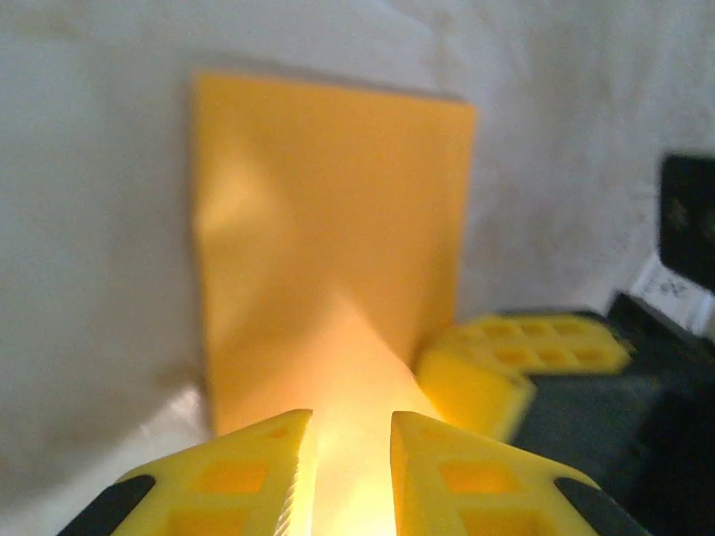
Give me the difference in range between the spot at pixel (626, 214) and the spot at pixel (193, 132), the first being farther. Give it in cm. 18.7 cm
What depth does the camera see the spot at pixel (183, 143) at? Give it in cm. 8.8 cm
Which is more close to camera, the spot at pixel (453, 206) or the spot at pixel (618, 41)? the spot at pixel (453, 206)
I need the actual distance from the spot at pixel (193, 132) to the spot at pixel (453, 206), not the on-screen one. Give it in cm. 9.2 cm
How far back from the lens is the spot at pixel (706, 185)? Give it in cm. 12.7 cm
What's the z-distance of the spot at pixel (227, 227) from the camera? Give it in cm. 9.8 cm
